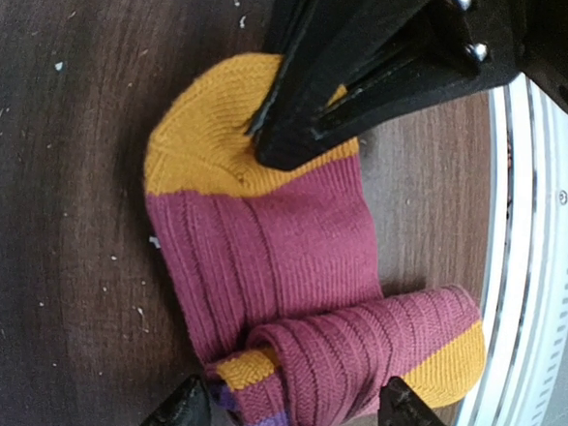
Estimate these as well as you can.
Operator: How far is pixel (57, 204) to the roll seen at (331, 362)?
Robot: About 9.8 centimeters.
Operator: How far is the roll seen at (331, 362) from me, looking through this camera?
Robot: About 8.3 centimeters.
Operator: How far from the camera would you say pixel (360, 257) is?
Robot: About 11.0 centimeters.
Operator: Distance, pixel (250, 281) to pixel (51, 169)?
Robot: About 7.5 centimeters.
Operator: How long would a straight line from pixel (313, 264) to pixel (360, 257) be?
Robot: About 2.0 centimeters.
